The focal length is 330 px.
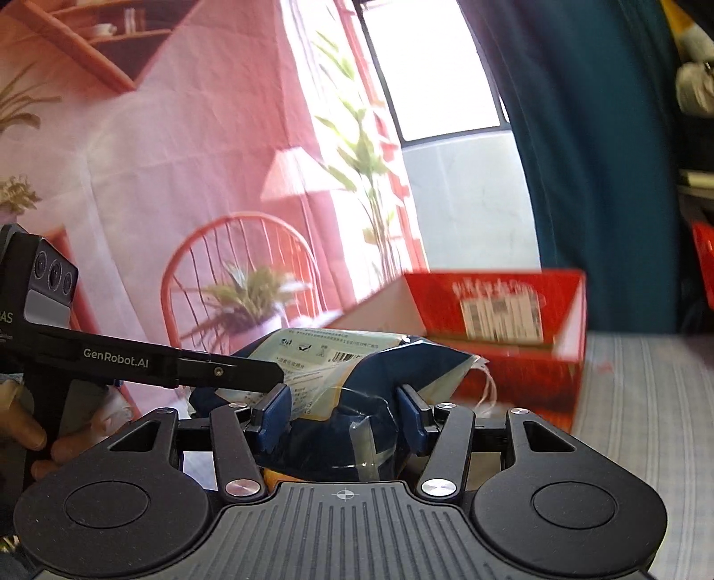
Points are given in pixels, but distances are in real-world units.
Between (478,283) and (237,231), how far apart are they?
1.635ft

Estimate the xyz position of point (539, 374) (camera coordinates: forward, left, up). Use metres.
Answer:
(0.245, -0.169, -0.054)

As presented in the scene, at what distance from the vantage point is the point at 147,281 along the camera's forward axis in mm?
557

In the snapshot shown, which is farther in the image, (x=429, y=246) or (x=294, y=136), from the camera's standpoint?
(x=429, y=246)

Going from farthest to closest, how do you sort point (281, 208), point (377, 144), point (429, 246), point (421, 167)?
point (429, 246)
point (421, 167)
point (377, 144)
point (281, 208)

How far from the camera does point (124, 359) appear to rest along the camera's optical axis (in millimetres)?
148

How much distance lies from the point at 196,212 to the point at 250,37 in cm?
51.9

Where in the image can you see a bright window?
(429,67)

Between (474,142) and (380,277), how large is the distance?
4.520ft

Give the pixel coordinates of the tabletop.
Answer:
(647, 402)

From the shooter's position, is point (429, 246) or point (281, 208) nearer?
point (281, 208)

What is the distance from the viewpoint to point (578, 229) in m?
0.44

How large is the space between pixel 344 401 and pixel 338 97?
998 millimetres

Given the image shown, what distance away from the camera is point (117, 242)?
50.4cm

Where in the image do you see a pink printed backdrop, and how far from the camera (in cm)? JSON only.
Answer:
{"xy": [179, 156], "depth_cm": 56.6}

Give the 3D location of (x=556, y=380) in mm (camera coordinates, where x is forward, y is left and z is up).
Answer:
(235, -182, -58)

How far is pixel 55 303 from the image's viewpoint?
7.37 inches

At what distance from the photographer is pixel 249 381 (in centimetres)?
17.3

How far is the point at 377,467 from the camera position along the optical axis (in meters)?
0.12

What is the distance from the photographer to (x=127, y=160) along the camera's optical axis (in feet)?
1.61
